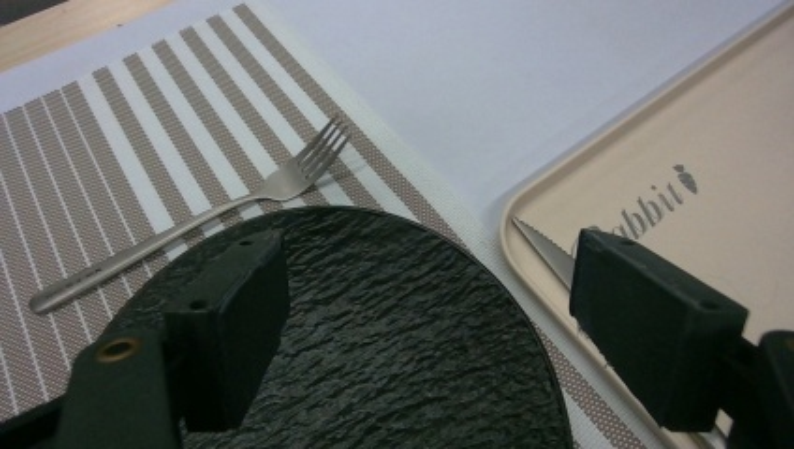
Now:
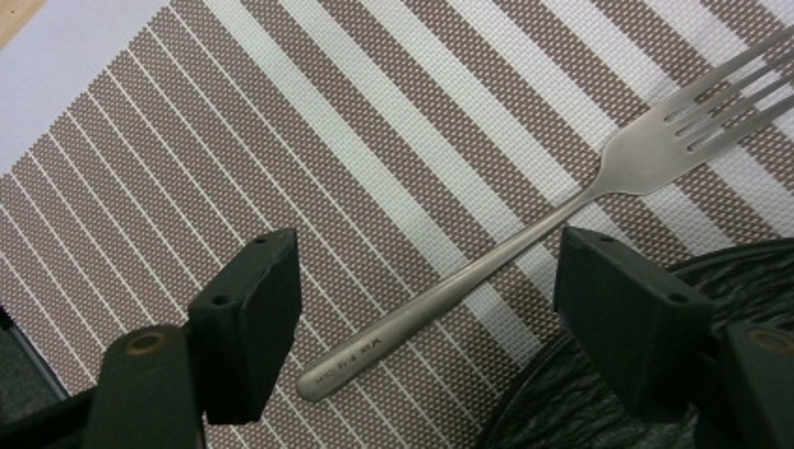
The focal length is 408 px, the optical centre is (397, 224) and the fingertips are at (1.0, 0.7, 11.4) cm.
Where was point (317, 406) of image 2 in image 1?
[41, 320]
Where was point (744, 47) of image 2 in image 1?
[327, 119]
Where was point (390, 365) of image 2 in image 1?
[105, 292]
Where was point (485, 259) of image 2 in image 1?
[186, 224]
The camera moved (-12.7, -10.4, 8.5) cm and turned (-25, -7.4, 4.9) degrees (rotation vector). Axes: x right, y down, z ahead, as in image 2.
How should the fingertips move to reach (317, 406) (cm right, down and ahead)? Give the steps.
Match in image 1: (41, 320)
Lens distortion: small
Corrected for the turn = (41, 320) rotated by (25, 7.4, -4.9) degrees = (131, 164)
Shift in y = 164 − 406 = -242 px
Pixels from centre = 164 − 224 = -60 px
Depth = (focal length × move down − pixels from centre × move ahead) ÷ shift = (408 × (-10.4) − (-60) × 8.5) ÷ (-242) = (-4243.2 − (-510)) ÷ (-242) = -3733.2 ÷ (-242) = 15.4 cm
Right of the camera = (x − centre x) × depth ÷ focal length = (317 − 397) × 15.4 ÷ 408 = -3.0 cm
Down from the camera = (y − centre y) × depth ÷ focal length = (406 − 224) × 15.4 ÷ 408 = 6.9 cm
Offset = (right, down, depth) − fingertips = (-3.0, 6.9, 15.4) − (1.0, 0.7, 11.4) = (-4.0, 6.2, 4.0) cm
If I closed now, would that point be between the fingertips? no
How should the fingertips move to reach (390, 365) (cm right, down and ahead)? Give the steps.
Match in image 1: (105, 292)
Lens distortion: small
Corrected for the turn = (105, 292) rotated by (25, 7.4, -4.9) degrees = (175, 134)
Shift in y = 134 − 365 = -231 px
Pixels from centre = 134 − 224 = -90 px
Depth = (focal length × move down − pixels from centre × move ahead) ÷ shift = (408 × (-10.4) − (-90) × 8.5) ÷ (-231) = (-4243.2 − (-765)) ÷ (-231) = -3478.2 ÷ (-231) = 15.1 cm
Right of the camera = (x − centre x) × depth ÷ focal length = (390 − 397) × 15.1 ÷ 408 = -0.3 cm
Down from the camera = (y − centre y) × depth ÷ focal length = (365 − 224) × 15.1 ÷ 408 = 5.2 cm
Offset = (right, down, depth) − fingertips = (-0.3, 5.2, 15.1) − (1.0, 0.7, 11.4) = (-1.3, 4.5, 3.7) cm
If I closed now, would that point be between the fingertips? no
